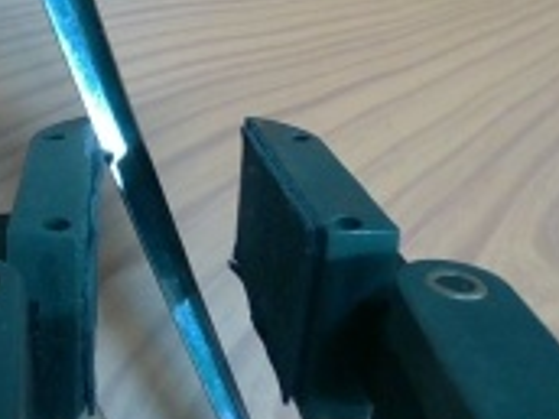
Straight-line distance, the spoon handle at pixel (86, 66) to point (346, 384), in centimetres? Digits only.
4.9

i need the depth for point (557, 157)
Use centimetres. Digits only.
20.4

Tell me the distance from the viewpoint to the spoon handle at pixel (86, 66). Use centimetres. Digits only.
8.5

